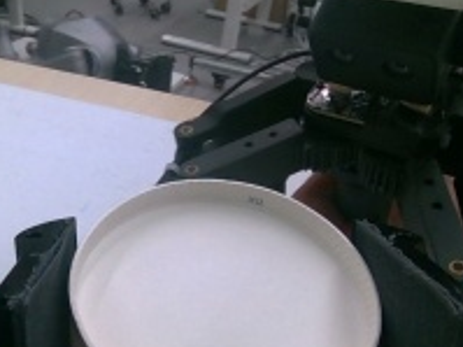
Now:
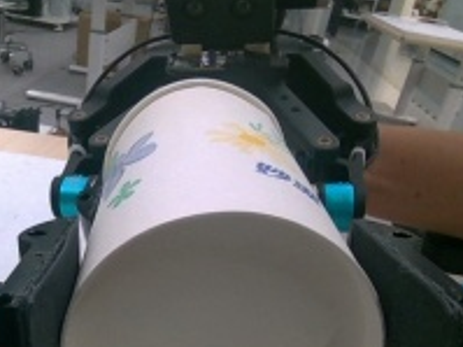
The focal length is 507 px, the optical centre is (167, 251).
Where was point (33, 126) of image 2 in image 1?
[168, 76]
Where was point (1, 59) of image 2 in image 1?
[140, 1]
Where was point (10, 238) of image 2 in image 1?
hidden
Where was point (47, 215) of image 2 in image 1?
hidden
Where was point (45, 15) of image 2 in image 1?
out of view
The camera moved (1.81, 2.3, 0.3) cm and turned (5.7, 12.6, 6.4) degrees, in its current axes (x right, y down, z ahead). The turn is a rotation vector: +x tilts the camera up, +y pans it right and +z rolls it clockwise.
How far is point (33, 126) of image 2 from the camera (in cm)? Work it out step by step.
Match in image 1: (168, 76)
Lens distortion: small
Without the rotation = (168, 76) rotated by (-5.7, -12.6, -6.4) degrees = (40, 134)
Parallax in y = 134 - 126 = 8 px, too small to triangulate
Depth ≈ 193.9 cm
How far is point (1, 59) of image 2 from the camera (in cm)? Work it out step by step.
Match in image 1: (140, 1)
Lens distortion: small
Without the rotation = (140, 1) rotated by (-5.7, -12.6, -6.4) degrees = (3, 63)
Parallax in y = 63 - 59 = 4 px, too small to triangulate
Depth ≈ 326.4 cm
